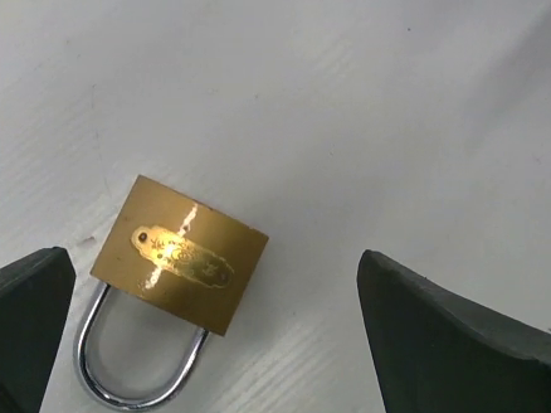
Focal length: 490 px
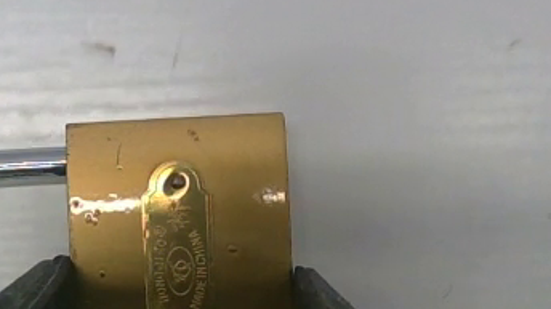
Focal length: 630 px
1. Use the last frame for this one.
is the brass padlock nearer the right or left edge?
left
